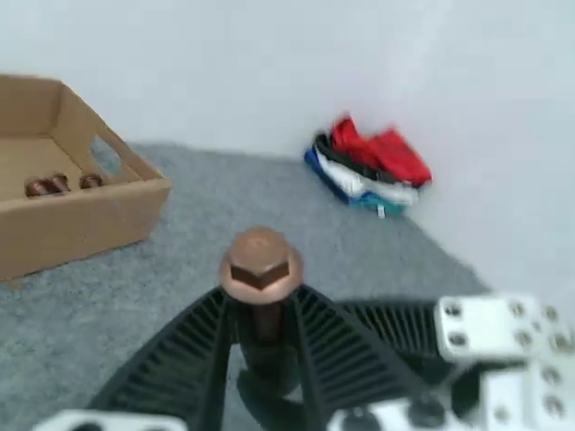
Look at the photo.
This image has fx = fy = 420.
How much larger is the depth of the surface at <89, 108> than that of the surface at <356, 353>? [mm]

about 313 mm

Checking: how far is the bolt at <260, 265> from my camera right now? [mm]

about 104 mm

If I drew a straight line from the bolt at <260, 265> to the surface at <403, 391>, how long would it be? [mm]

about 43 mm

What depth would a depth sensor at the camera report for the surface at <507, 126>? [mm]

about 627 mm

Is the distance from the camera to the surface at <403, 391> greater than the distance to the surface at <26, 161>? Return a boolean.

false

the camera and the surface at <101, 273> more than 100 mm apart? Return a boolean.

true

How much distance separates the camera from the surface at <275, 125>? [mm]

about 662 mm

